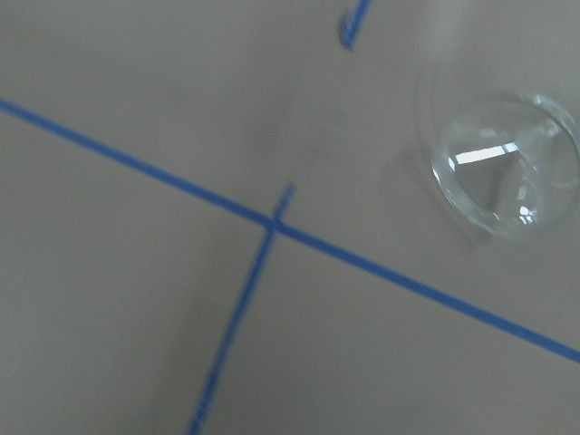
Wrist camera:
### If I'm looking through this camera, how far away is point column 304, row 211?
37.4 cm

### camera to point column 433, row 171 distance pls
37.1 cm

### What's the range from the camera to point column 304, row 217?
37.3 cm

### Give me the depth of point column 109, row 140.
38.8 cm

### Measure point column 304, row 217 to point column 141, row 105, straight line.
18.3 cm

